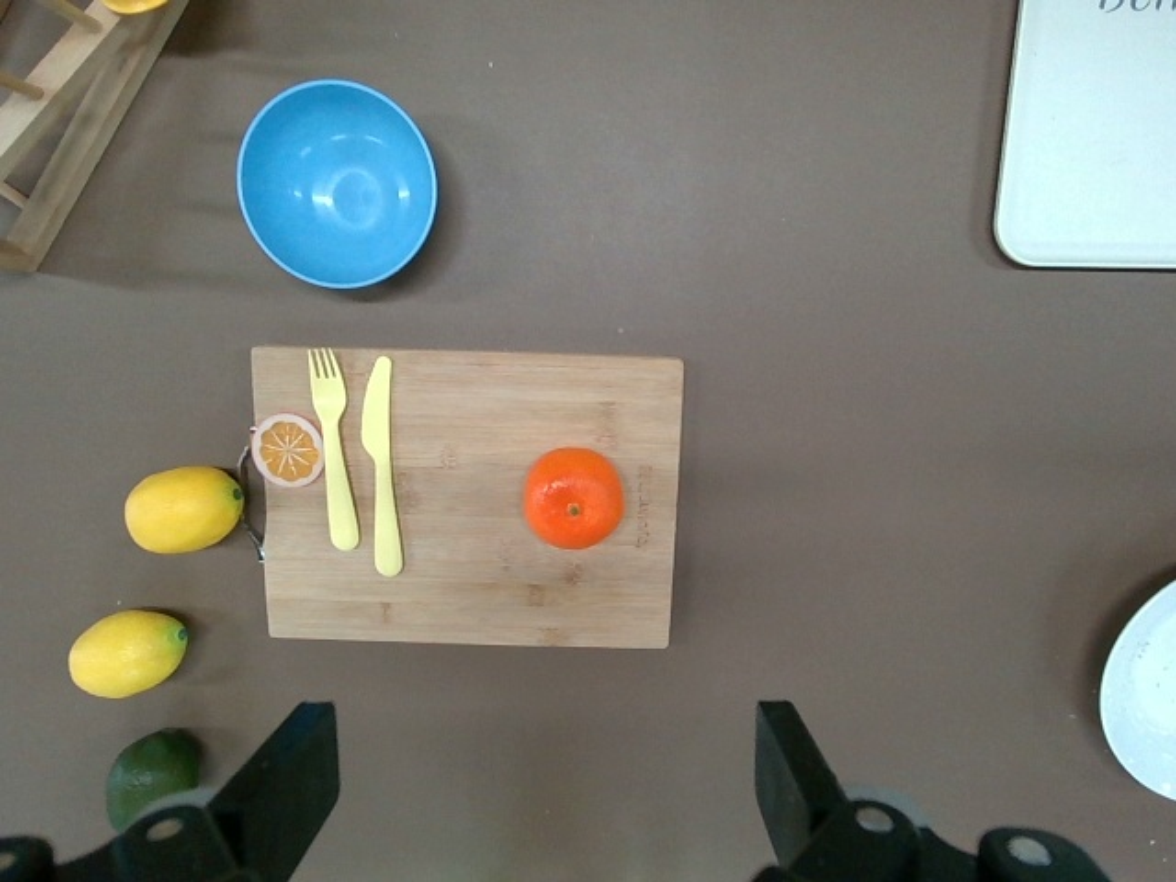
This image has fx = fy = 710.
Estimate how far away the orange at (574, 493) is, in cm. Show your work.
Actual size ≈ 7.4 cm
Endpoints: (574, 447), (574, 548)
Apparent size = 548 - 447 = 101 px
Distance from the camera = focal length * actual size / apparent size = 710 * 7.4 / 101 = 52.0 cm
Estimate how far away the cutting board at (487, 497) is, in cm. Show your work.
Actual size ≈ 32.2 cm
Endpoints: (265, 490), (674, 504)
Apparent size = sqrt((674 - 265)^2 + (504 - 490)^2) = 409 px
Distance from the camera = focal length * actual size / apparent size = 710 * 32.2 / 409 = 55.9 cm
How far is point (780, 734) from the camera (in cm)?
13.3
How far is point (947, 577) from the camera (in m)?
0.590
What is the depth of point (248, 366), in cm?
55.2
